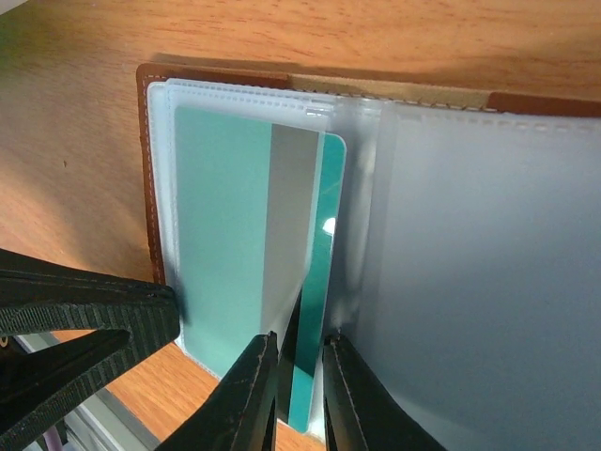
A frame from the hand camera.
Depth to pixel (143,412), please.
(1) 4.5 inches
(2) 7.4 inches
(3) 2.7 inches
2
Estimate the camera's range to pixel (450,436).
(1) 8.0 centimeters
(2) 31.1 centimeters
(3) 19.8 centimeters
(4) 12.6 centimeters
1
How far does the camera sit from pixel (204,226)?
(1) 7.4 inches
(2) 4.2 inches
2
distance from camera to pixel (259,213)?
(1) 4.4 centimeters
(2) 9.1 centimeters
2
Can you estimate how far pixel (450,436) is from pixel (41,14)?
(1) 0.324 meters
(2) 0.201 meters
2
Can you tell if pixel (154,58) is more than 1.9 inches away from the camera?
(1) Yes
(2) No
1
